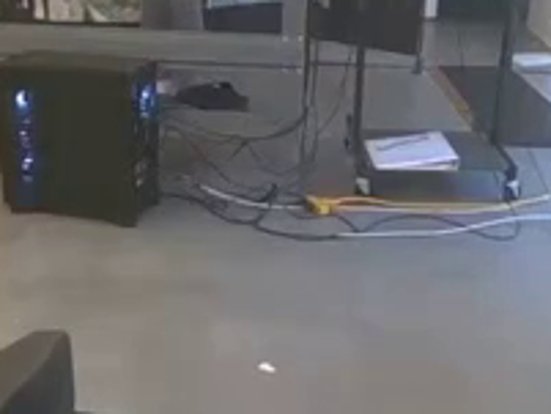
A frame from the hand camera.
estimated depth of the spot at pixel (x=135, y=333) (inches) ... 84
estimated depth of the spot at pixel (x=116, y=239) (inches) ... 105
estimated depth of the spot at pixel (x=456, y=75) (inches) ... 170
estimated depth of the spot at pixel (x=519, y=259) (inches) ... 104
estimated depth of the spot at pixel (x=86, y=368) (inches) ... 78
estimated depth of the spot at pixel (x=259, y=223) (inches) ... 111
